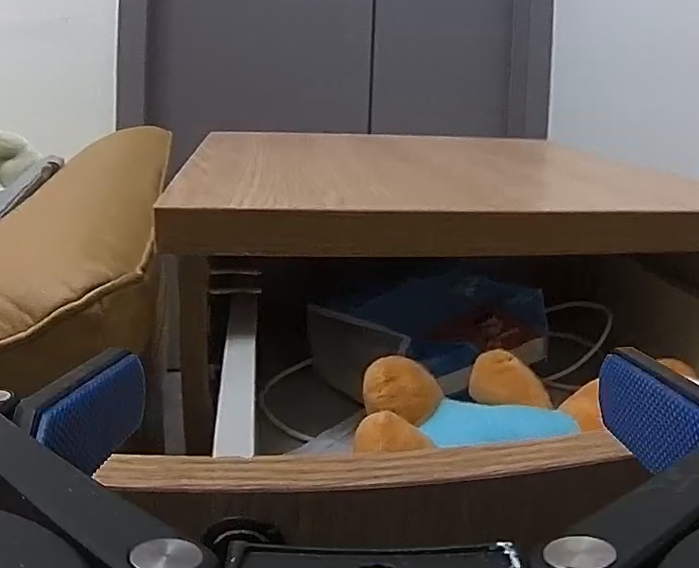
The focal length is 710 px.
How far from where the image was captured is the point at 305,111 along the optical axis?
1.464 meters

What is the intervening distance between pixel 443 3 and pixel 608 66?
1.343 ft

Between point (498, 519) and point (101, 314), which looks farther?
point (101, 314)

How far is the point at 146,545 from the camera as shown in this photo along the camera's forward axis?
6.7cm

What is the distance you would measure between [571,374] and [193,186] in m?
0.295

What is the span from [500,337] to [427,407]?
0.155 metres

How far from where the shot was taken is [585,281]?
0.561 m

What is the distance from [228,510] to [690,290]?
1.320 ft

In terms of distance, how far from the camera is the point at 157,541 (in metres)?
0.068

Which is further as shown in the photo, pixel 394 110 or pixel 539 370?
pixel 394 110

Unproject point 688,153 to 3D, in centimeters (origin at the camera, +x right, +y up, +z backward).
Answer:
(56.3, 20.4, -106.6)

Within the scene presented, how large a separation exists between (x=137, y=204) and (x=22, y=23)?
0.980 m

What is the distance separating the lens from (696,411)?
0.347 ft

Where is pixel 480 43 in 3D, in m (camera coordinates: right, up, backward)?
(0.294, 0.538, -1.507)

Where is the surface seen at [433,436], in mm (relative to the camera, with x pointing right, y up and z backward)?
(37, -68, -310)

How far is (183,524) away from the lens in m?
0.178

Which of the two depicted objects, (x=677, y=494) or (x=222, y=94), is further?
(x=222, y=94)

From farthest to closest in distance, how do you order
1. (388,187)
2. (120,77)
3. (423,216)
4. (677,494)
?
(120,77) → (388,187) → (423,216) → (677,494)

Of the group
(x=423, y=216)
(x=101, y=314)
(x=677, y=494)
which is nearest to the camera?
(x=677, y=494)

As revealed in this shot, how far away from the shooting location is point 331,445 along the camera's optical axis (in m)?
0.415

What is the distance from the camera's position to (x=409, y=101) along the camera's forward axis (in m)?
1.512

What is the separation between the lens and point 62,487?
3.03 inches

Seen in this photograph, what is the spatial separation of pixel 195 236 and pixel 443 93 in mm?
1268
